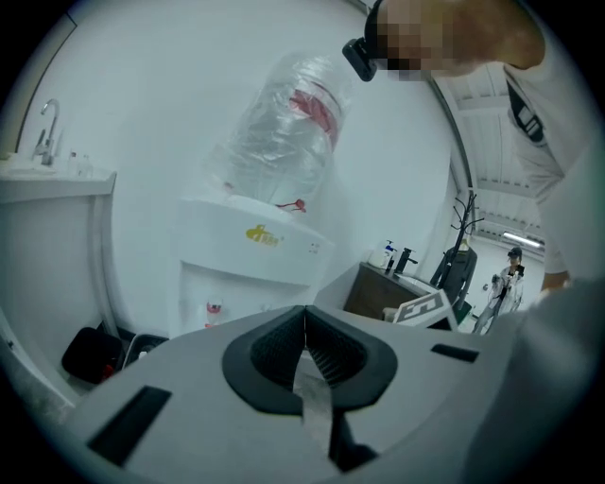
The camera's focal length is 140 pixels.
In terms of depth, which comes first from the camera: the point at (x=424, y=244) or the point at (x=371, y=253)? point at (x=371, y=253)
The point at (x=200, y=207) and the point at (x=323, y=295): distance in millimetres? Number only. 693
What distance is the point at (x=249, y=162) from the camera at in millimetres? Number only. 248
